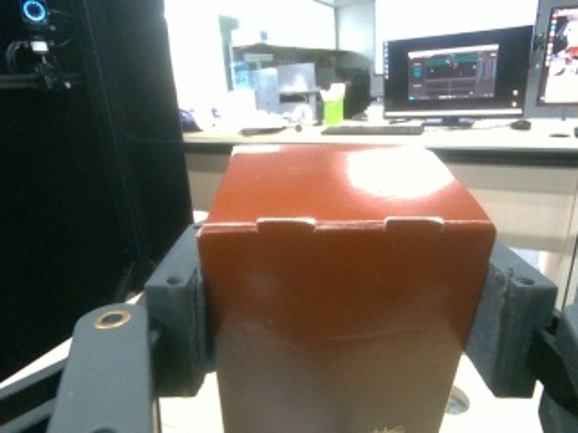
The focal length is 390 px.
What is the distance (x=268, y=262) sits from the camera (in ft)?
0.250

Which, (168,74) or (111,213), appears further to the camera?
(111,213)

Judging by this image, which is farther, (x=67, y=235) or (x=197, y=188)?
(x=197, y=188)

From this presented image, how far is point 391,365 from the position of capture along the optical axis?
0.287 feet

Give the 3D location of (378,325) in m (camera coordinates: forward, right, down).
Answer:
(0.083, 0.019, 0.023)

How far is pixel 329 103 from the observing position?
1.944m

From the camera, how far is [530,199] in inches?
55.91

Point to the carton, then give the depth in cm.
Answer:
[345,271], 7.7 cm

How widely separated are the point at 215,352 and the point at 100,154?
1.574m

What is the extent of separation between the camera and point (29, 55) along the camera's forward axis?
1234mm

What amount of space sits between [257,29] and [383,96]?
2648mm

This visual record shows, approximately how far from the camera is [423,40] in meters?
1.722

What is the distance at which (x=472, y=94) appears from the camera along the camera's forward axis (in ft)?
5.660

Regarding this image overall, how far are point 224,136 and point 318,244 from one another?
1.730 m

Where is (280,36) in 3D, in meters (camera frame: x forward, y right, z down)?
(4.106, -0.085, -1.883)

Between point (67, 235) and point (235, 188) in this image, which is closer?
point (235, 188)

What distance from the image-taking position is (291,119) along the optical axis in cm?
198.9

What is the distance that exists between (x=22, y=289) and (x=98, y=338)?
4.871 ft
